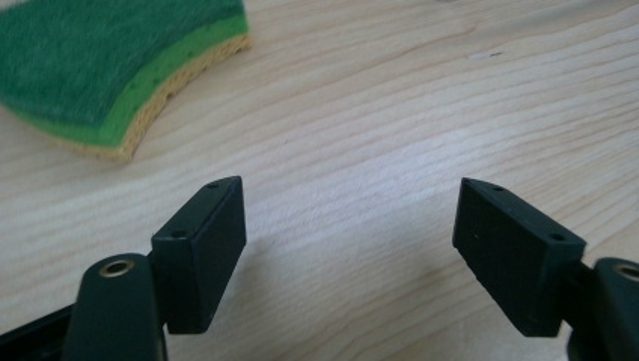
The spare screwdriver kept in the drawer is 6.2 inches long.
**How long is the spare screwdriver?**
6.2 inches

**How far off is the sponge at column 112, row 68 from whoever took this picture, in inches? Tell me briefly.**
The depth is 4.6 inches.

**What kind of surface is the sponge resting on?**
It is resting on a pale wooden surface with visible grain.

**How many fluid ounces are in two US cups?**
16 fluid ounces

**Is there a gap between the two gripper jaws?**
Yes, the jaws are apart with a gap between them.

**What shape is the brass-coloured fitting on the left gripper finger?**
Round, like a ring

